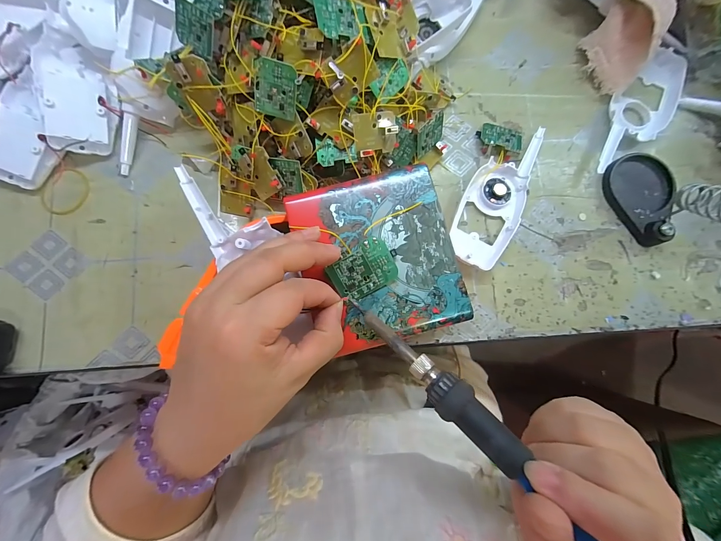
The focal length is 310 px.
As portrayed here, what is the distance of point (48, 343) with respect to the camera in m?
0.292

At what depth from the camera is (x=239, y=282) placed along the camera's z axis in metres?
0.156

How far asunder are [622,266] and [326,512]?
1.131 feet

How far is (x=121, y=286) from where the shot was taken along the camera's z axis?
29.8 cm

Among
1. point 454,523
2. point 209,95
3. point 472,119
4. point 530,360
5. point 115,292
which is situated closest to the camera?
point 454,523

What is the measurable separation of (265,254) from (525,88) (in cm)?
34.6

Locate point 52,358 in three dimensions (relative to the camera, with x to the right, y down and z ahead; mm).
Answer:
(-290, 82, 291)

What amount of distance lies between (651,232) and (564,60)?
206 millimetres

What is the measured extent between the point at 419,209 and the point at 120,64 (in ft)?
0.996

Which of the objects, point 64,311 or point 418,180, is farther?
point 64,311

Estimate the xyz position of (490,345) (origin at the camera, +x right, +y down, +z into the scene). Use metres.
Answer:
(0.371, 0.214, 0.876)

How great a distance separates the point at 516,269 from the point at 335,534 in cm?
26.5

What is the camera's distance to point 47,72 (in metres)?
0.283

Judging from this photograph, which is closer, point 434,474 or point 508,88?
point 434,474

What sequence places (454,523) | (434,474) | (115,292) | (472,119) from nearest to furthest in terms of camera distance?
1. (454,523)
2. (434,474)
3. (115,292)
4. (472,119)

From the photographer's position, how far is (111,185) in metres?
0.309

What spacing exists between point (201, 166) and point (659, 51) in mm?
504

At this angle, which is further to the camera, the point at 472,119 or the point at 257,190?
the point at 472,119

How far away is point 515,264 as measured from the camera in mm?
307

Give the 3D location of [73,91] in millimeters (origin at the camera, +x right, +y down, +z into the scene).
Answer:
(-267, -167, 287)

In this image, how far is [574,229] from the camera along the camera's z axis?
1.023 ft

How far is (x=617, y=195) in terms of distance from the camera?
31.1 centimetres

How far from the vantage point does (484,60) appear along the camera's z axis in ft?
1.114
